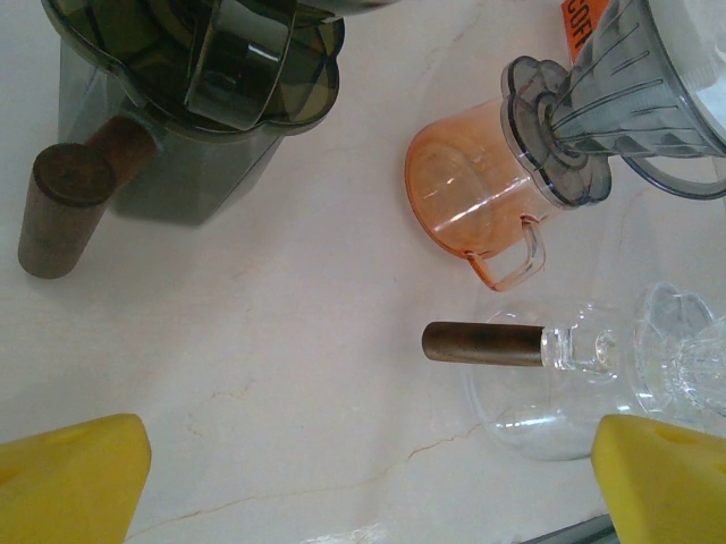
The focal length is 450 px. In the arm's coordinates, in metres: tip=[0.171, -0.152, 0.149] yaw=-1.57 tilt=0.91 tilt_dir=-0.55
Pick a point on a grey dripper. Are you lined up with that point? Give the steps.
Grey dripper: at (635, 91)
Going straight down, the gripper lands at: (205, 422)
Error right in the picture ≈ 0.129 m
Error up in the picture ≈ 0.133 m
Picture right, in the arm's axes = (cos(yaw), sin(yaw)) = (cos(-1.57), sin(-1.57)) = (0.001, -1.000)
Picture up, in the arm's axes = (-sin(yaw), cos(yaw)) = (1.000, 0.001)
Move = error right × picture right + error up × picture up = 0.129 × (0.001, -1.000) + 0.133 × (1.000, 0.001) = (0.133, -0.129) m
Goal = tip + move = (0.171, -0.152) + (0.133, -0.129) = (0.304, -0.281) m
Distance to move = √(0.133² + (-0.129)²) = 0.185 m
Lined up (within 0.02 m)? 0.185 ≥ 0.02, so no
